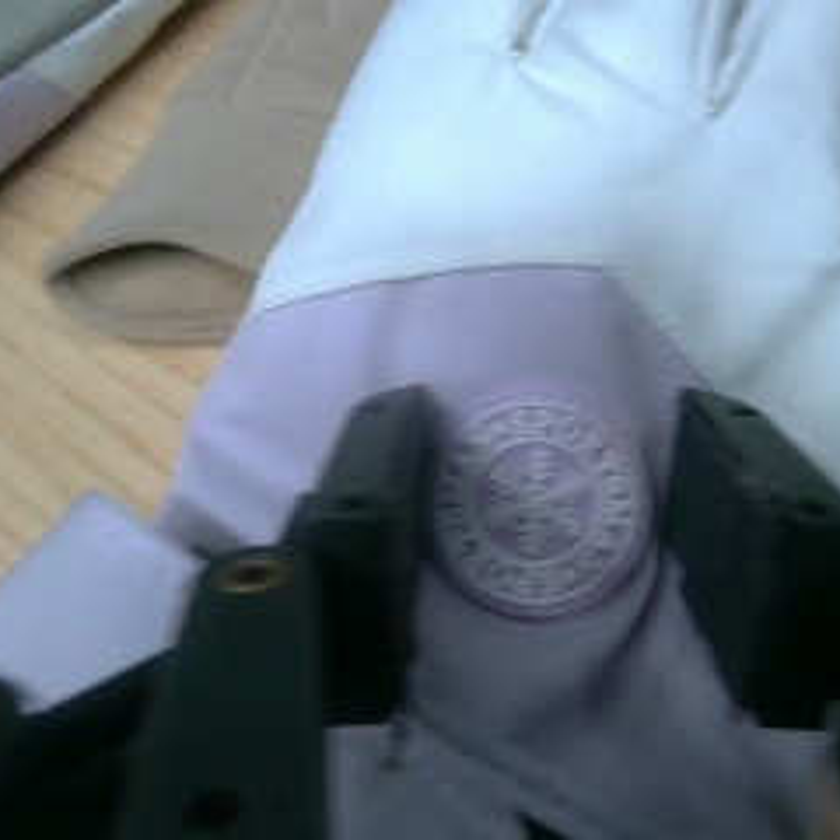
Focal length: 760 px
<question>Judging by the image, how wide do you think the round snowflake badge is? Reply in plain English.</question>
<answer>The physical width of the round snowflake badge comes out to 2.5cm.</answer>
